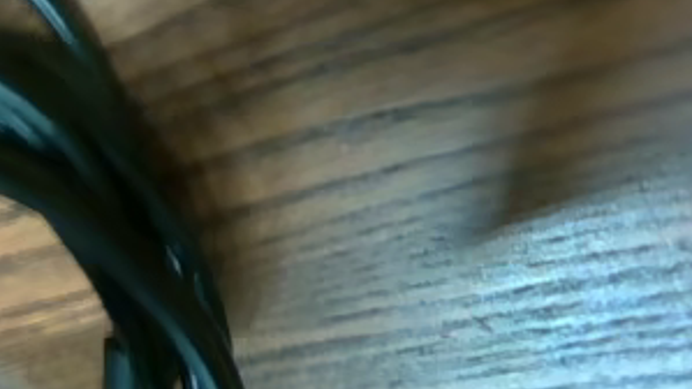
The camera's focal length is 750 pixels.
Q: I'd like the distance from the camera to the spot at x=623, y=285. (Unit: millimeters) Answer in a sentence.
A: The distance from the camera to the spot at x=623, y=285 is 122 millimeters.
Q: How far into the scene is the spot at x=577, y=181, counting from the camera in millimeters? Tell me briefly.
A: The spot at x=577, y=181 sits 116 millimeters from the camera.
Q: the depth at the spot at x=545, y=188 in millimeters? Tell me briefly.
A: The spot at x=545, y=188 is at a depth of 117 millimeters.
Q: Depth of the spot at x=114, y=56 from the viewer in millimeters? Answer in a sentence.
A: From the look of it, the spot at x=114, y=56 is 117 millimeters from the camera.
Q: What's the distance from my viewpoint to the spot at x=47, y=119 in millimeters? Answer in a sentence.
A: In camera coordinates, the spot at x=47, y=119 has a depth of 108 millimeters.
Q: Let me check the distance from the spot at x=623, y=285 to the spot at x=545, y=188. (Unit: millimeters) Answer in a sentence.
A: Measured point to point, the spot at x=623, y=285 and the spot at x=545, y=188 are 20 millimeters apart.
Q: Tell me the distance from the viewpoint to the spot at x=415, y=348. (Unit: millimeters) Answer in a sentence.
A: Relative to the camera, the spot at x=415, y=348 sits at a depth of 133 millimeters.
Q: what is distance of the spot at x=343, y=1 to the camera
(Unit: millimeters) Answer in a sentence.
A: Relative to the camera, the spot at x=343, y=1 sits at a depth of 108 millimeters.
